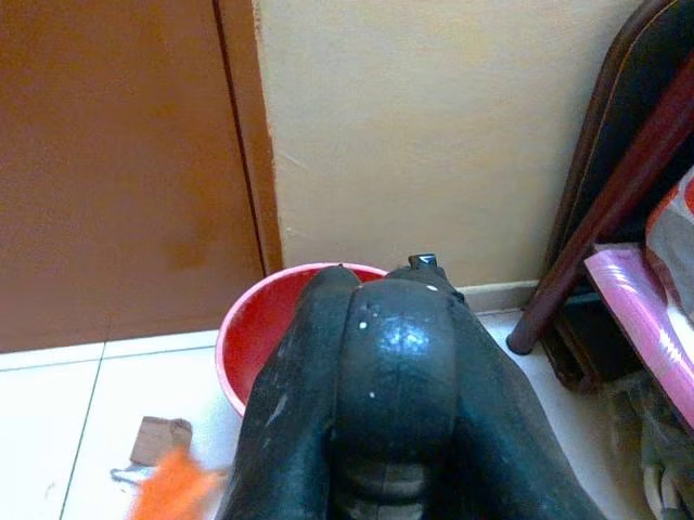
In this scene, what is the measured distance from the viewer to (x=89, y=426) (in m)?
0.750

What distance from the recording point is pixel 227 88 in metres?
0.514

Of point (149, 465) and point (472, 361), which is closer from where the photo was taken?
point (472, 361)

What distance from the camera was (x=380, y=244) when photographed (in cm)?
74.5

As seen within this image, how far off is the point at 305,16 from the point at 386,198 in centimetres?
28.4

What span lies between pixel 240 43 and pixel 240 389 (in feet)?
1.326

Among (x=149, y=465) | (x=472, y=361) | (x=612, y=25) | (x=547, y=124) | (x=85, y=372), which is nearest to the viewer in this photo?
(x=472, y=361)

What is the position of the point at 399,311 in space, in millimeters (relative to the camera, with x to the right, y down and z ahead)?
(7, 8, 62)

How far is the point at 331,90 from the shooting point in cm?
53.2

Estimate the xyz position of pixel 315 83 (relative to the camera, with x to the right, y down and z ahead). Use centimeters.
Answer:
(-3.7, -20.1, 52.4)

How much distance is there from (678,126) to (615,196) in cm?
11.3

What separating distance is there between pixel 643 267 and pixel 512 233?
213 millimetres

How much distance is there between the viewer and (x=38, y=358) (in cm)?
83.2

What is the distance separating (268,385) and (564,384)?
2.851ft

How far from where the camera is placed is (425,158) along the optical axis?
625 millimetres

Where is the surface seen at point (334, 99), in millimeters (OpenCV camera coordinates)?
(-15, -188, 541)

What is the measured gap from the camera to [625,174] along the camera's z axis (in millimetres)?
565

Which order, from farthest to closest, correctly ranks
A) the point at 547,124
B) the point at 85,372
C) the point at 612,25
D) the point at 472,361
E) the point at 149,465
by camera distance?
1. the point at 85,372
2. the point at 149,465
3. the point at 547,124
4. the point at 612,25
5. the point at 472,361

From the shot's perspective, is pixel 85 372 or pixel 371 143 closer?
pixel 371 143

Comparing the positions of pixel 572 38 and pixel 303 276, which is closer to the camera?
pixel 572 38

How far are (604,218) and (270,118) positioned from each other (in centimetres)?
47.2

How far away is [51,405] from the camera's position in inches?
30.46

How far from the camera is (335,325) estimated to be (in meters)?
0.065
